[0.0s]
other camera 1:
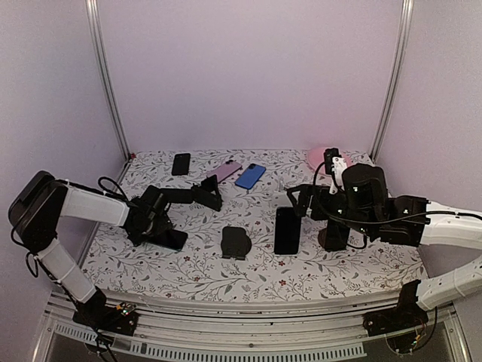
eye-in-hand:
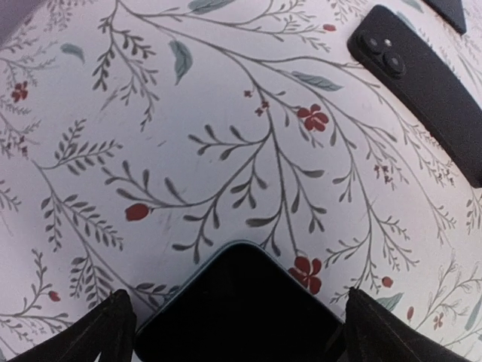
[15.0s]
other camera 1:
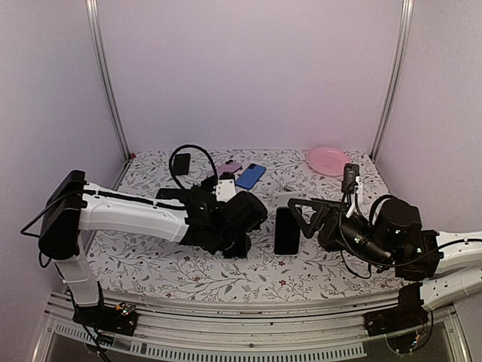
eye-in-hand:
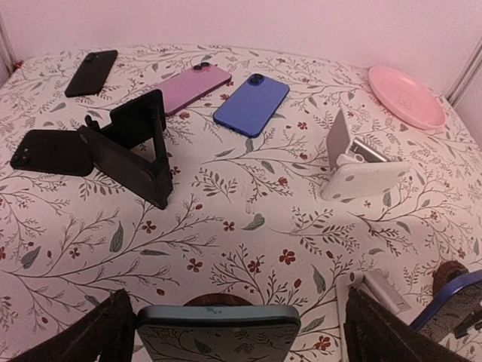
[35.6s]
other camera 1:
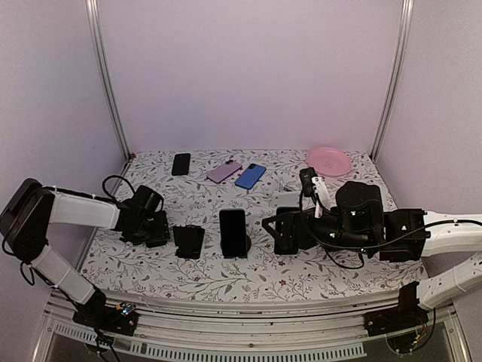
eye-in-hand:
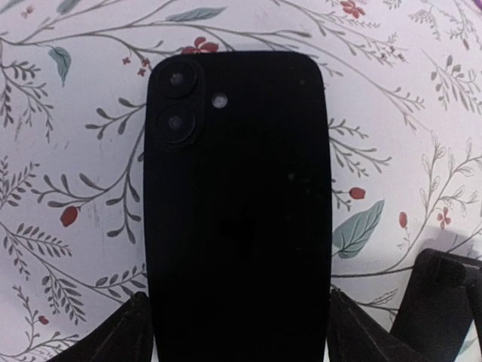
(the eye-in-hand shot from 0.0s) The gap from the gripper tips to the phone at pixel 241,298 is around 5 millimeters.
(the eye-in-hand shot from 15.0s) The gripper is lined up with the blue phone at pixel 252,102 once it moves 19 millimeters to the right and 27 millimeters up.
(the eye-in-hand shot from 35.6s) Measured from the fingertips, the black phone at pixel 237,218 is 37 millimeters away.
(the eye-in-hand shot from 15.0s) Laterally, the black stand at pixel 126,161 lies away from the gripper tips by 103 millimeters to the left.
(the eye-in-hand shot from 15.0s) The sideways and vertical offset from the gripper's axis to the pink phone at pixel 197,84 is 67 millimeters to the left and 53 millimeters up.
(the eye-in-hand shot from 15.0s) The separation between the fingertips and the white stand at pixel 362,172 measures 209 millimeters.
